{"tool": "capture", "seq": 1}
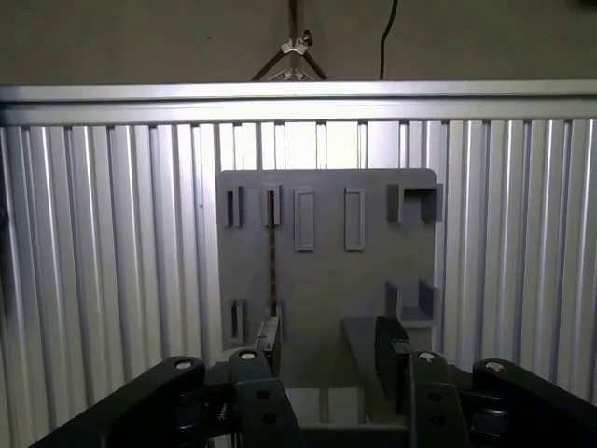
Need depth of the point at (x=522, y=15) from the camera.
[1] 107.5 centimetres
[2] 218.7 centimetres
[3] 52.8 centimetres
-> [1] 107.5 centimetres
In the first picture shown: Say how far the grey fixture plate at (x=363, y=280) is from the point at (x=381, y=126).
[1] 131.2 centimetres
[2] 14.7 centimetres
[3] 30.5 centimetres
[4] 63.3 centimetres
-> [2] 14.7 centimetres
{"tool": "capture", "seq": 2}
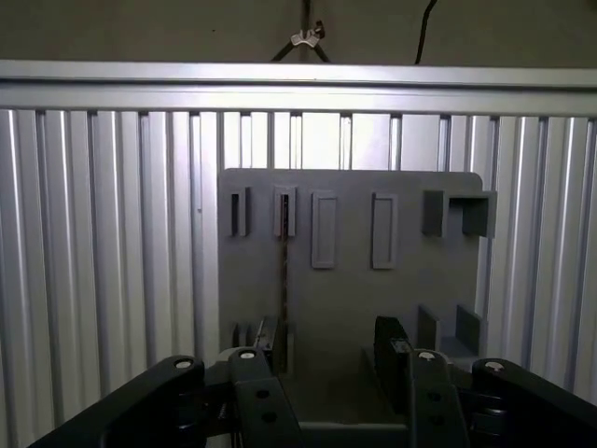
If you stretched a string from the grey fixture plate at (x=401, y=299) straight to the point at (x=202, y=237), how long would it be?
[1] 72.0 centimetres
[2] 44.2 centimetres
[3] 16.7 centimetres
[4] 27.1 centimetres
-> [3] 16.7 centimetres
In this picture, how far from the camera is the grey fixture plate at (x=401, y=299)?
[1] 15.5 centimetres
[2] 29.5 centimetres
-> [2] 29.5 centimetres
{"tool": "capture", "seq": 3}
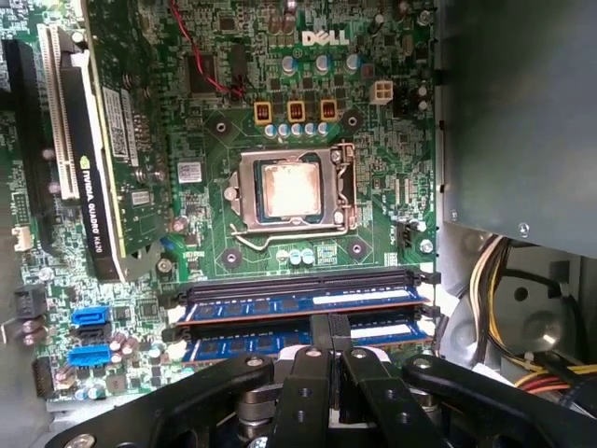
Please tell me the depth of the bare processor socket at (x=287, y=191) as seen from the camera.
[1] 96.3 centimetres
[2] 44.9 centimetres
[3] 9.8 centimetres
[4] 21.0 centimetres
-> [4] 21.0 centimetres
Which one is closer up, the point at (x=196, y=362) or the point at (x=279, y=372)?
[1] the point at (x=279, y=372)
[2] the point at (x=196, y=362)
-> [1] the point at (x=279, y=372)
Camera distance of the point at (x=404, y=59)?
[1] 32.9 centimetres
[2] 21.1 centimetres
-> [2] 21.1 centimetres
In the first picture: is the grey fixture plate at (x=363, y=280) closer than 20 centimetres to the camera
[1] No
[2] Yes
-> [1] No
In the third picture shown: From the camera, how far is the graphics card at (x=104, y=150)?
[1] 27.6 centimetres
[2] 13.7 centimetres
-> [2] 13.7 centimetres
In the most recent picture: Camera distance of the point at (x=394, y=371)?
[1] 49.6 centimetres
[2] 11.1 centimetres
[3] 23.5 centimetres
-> [2] 11.1 centimetres
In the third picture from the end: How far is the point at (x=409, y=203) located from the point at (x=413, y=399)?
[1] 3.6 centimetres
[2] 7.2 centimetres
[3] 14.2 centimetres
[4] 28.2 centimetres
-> [4] 28.2 centimetres
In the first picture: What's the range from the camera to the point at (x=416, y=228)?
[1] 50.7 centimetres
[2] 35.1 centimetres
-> [2] 35.1 centimetres
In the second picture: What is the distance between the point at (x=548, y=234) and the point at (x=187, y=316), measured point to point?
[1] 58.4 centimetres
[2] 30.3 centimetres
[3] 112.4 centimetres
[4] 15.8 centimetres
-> [2] 30.3 centimetres
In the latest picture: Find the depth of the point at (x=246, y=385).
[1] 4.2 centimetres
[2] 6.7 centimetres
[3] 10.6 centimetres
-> [3] 10.6 centimetres
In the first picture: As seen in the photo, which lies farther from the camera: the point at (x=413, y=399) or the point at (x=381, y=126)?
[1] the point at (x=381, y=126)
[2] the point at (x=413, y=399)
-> [1] the point at (x=381, y=126)
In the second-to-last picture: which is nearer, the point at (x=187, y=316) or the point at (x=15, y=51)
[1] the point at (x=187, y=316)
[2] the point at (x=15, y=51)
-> [1] the point at (x=187, y=316)
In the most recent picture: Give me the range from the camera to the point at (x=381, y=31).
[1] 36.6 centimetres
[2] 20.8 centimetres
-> [2] 20.8 centimetres
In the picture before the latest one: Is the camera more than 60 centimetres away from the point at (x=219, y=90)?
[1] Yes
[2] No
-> [2] No
